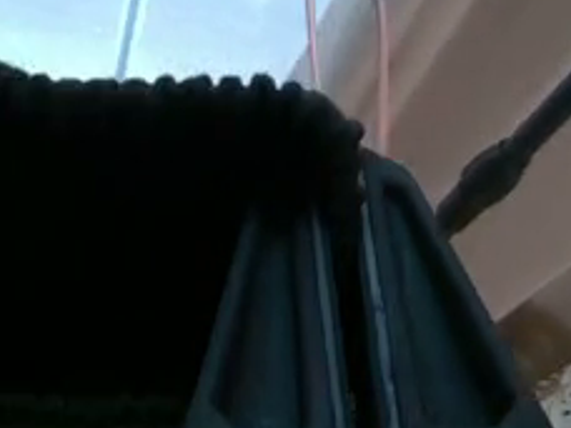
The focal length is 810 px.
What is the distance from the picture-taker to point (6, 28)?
1.193 m

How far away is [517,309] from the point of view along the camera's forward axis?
124.0 centimetres

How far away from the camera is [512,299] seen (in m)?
1.125

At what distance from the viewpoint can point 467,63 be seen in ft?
2.473

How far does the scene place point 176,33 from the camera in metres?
1.138

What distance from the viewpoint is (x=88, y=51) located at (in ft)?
3.940

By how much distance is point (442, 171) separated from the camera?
2.885ft

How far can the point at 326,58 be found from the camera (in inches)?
31.18
